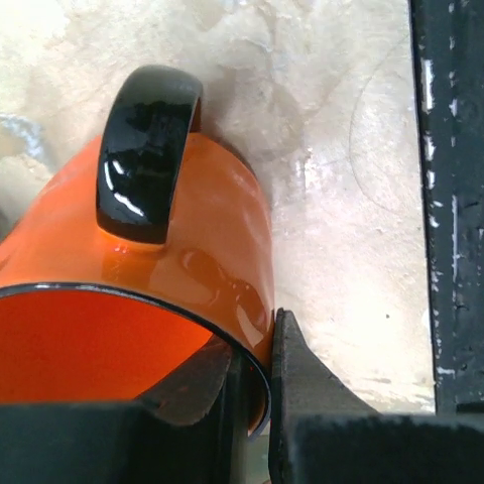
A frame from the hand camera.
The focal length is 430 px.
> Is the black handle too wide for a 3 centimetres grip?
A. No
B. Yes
A.
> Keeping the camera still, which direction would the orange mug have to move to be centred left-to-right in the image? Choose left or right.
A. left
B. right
B.
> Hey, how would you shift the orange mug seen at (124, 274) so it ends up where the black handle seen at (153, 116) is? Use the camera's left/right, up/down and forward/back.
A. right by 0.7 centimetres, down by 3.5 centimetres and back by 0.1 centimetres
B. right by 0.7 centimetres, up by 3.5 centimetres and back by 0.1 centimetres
B.
